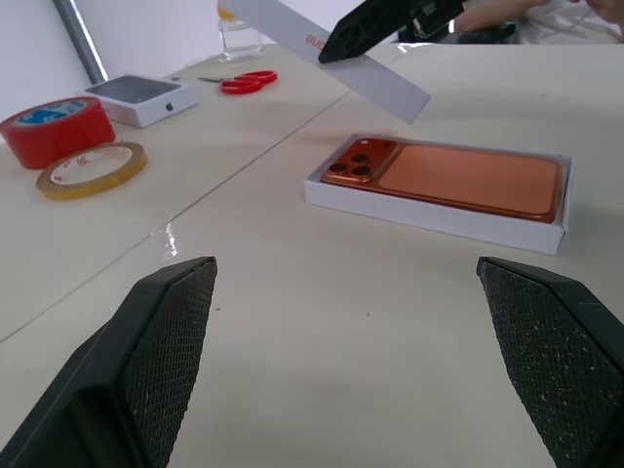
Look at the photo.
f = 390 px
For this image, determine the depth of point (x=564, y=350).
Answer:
~6.8 cm
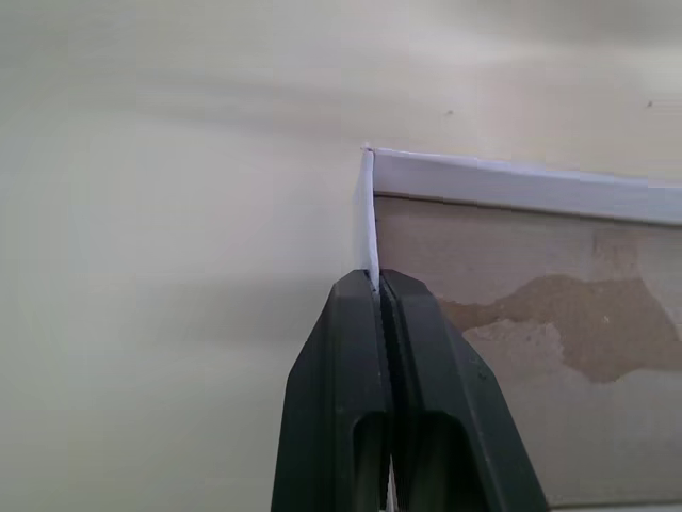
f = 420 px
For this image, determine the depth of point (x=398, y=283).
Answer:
~8.3 cm
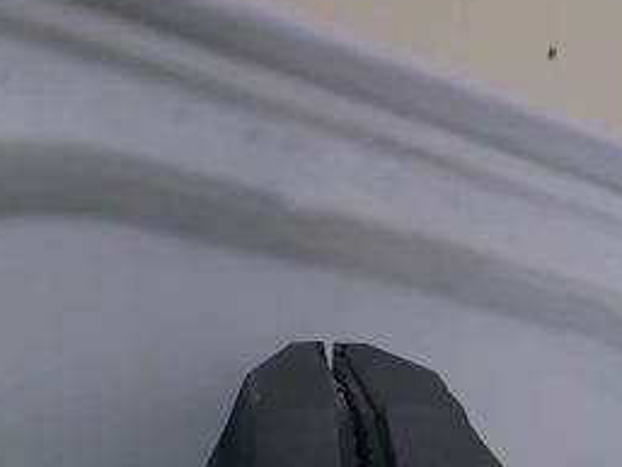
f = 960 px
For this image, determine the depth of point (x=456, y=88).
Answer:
~12.1 cm
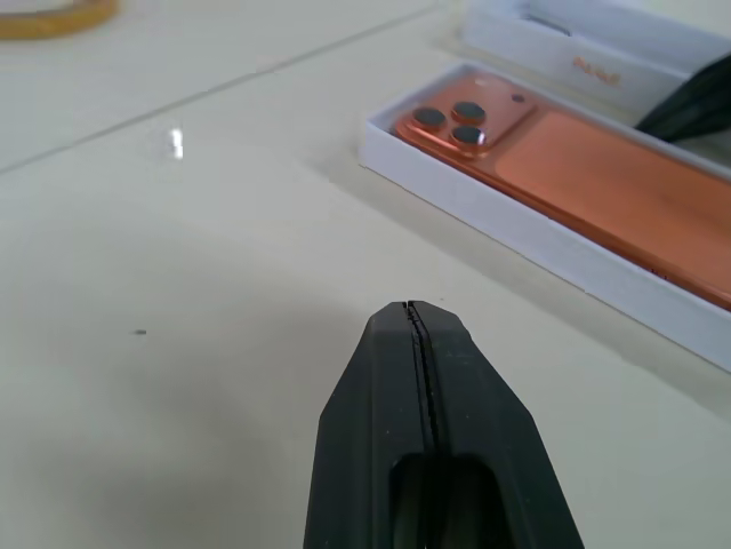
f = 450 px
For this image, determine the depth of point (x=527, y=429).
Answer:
~6.3 cm
